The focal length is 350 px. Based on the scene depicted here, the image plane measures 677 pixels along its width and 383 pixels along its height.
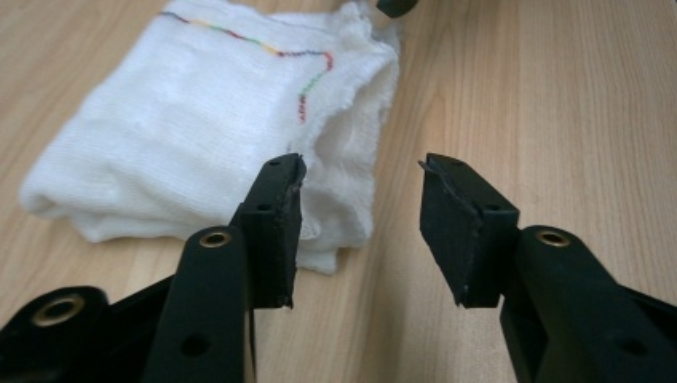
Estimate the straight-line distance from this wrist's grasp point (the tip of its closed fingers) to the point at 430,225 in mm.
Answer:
27

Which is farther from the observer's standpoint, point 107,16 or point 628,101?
point 107,16

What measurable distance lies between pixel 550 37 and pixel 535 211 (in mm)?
109

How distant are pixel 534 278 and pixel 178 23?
0.638 feet

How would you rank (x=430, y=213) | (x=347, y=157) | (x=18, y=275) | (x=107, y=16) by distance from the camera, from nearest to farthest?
(x=430, y=213), (x=347, y=157), (x=18, y=275), (x=107, y=16)

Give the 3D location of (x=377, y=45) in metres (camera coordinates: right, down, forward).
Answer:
(0.017, -0.063, 0.149)

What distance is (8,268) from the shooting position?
0.502 ft

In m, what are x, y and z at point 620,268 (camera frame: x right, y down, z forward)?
(0.107, 0.029, 0.131)

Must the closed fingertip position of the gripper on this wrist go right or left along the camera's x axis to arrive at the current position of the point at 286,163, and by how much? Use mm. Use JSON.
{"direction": "left", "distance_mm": 19}

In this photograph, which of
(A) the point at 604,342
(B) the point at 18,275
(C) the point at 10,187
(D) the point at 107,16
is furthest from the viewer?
(D) the point at 107,16

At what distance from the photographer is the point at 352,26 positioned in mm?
153

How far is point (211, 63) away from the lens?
0.162m

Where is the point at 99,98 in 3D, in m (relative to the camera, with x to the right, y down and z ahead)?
(-0.104, -0.041, 0.149)

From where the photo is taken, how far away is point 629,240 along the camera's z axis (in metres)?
0.135

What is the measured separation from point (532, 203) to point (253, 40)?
15.1cm

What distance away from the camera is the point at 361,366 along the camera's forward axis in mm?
123

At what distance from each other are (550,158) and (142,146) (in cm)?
17.2

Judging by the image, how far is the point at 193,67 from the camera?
0.524 feet

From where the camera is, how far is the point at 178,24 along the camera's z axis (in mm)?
177

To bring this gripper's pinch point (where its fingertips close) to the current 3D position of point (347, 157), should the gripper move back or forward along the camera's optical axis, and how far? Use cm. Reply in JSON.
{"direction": "forward", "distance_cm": 2.3}

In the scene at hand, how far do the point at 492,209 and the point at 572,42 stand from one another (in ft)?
0.544

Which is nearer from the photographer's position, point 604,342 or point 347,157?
point 604,342

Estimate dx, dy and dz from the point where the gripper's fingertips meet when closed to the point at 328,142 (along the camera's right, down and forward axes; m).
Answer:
(-0.008, -0.013, 0.015)

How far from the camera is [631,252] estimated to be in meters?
0.133

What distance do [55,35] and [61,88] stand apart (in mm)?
54

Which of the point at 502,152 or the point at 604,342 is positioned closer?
the point at 604,342

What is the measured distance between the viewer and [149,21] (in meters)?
0.226
